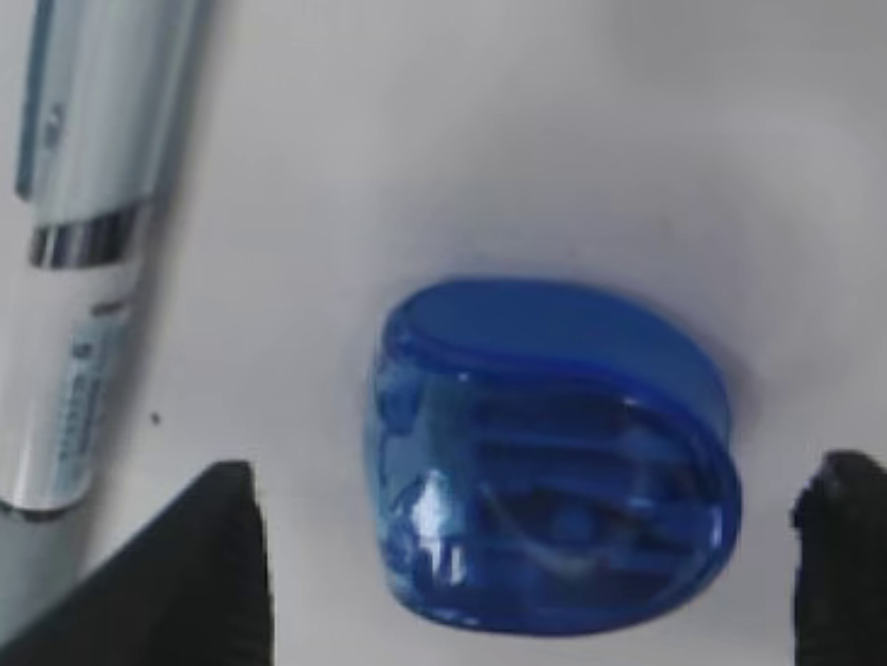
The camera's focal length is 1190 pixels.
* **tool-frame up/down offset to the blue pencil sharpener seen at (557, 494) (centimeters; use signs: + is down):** 0.2
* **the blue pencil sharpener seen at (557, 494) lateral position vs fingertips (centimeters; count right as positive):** 0.3
